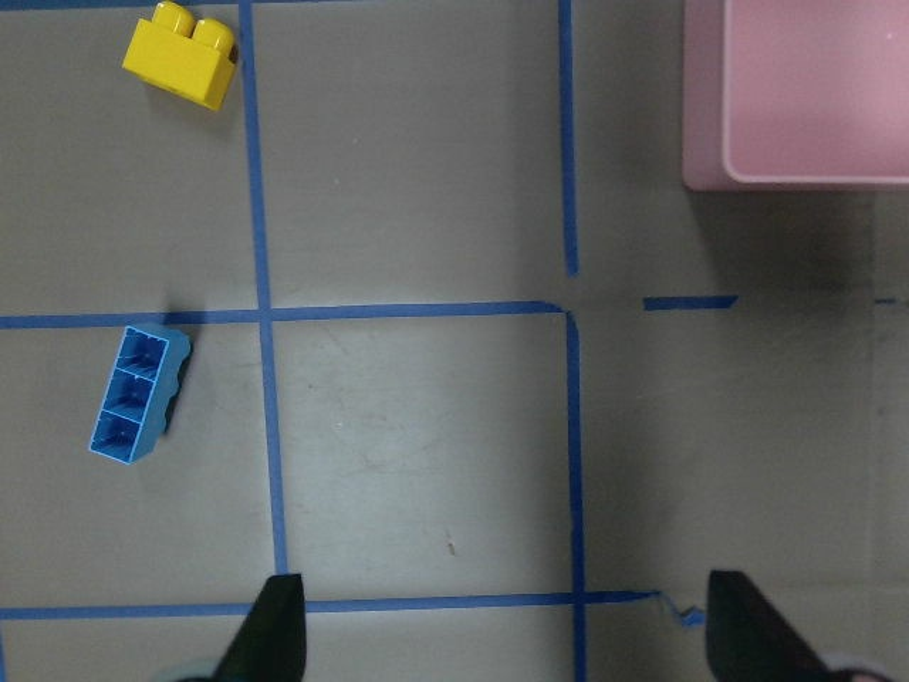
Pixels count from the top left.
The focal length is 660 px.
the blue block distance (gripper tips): 42.2 cm.
